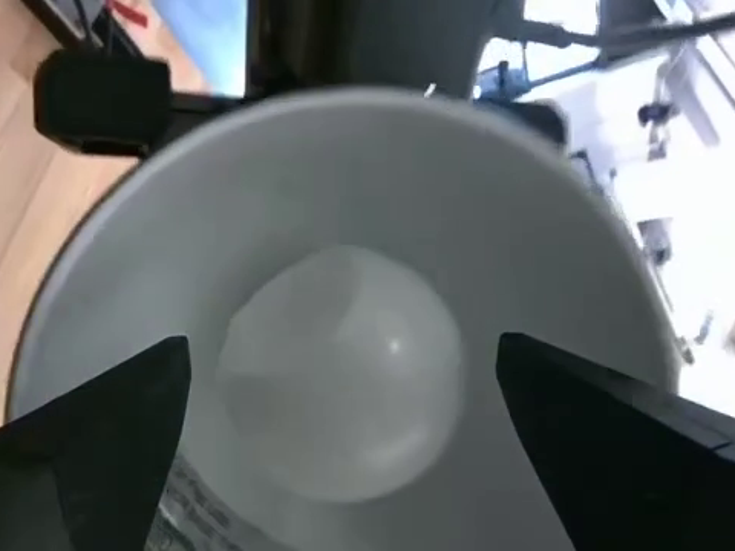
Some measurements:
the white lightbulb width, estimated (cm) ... 6.8
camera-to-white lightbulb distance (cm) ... 13.9
